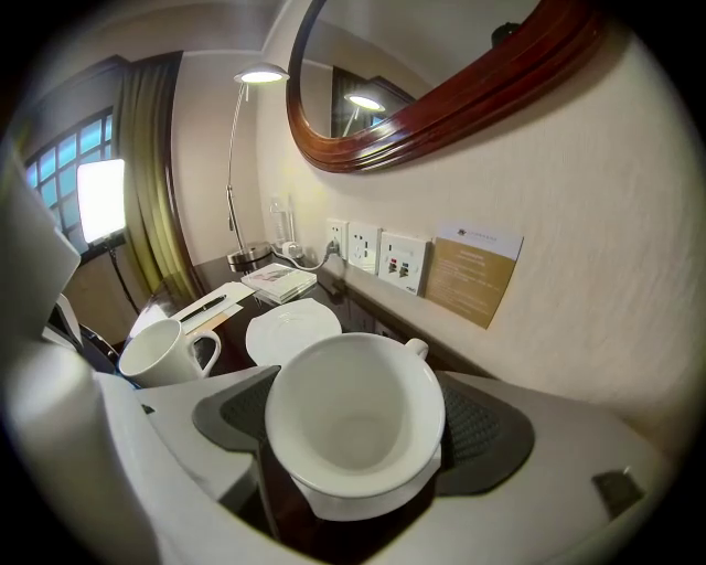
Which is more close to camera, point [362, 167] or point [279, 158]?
Should be point [362, 167].

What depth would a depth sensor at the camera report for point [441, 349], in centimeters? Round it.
Looks like 22 cm.

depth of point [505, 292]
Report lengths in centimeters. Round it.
It's about 15 cm away.

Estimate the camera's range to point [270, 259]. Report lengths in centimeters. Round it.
Its depth is about 55 cm.

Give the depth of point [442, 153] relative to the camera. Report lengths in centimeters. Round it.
Maybe 16 cm.

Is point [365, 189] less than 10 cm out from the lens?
No

